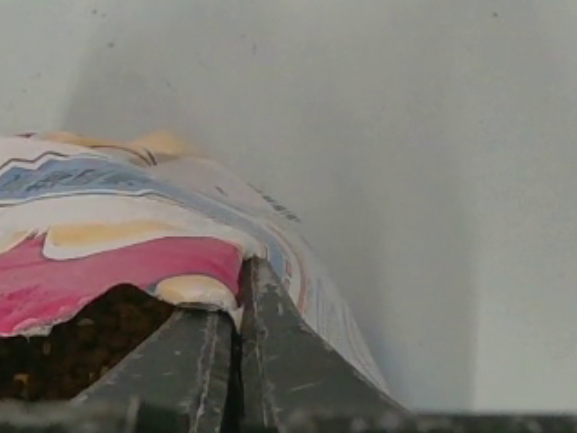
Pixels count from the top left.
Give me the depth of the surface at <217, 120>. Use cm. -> ~53.0 cm.
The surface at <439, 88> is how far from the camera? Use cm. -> ~54.4 cm.
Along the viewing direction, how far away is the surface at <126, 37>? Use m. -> ~0.565 m.
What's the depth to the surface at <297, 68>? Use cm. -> ~55.1 cm.
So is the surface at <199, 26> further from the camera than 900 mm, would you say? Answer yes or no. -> No.
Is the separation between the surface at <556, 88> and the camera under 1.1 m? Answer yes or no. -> Yes.
